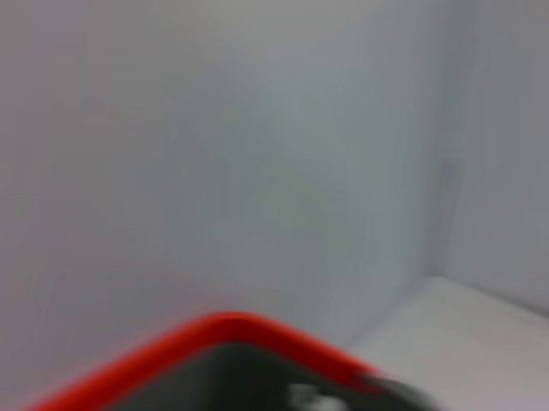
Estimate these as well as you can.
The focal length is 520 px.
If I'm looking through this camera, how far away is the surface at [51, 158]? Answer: about 0.325 m
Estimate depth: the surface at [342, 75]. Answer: about 0.585 m
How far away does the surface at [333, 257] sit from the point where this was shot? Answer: about 0.656 m
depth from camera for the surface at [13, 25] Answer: about 0.294 m
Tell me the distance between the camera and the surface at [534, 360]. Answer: about 0.698 m
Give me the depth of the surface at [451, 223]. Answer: about 0.814 m
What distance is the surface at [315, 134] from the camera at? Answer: about 0.571 m
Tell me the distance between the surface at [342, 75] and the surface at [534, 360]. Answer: about 0.457 m
